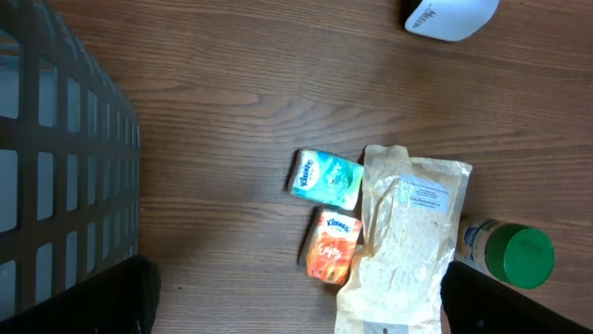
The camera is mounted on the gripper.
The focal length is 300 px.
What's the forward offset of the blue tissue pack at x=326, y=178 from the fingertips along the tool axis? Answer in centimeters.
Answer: 21.8 centimeters
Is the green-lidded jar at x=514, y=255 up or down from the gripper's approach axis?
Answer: down
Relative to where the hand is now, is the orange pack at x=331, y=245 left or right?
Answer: right
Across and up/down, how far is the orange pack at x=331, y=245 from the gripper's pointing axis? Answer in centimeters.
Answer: right by 3.6 centimeters, down by 15.1 centimeters
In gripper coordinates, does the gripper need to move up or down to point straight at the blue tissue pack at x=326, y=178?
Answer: down
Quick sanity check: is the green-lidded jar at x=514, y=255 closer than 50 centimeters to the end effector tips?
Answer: yep
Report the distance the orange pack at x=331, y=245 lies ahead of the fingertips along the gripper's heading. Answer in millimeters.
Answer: 190 millimeters
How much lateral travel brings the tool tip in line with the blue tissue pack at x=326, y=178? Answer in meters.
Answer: right by 0.031 meters
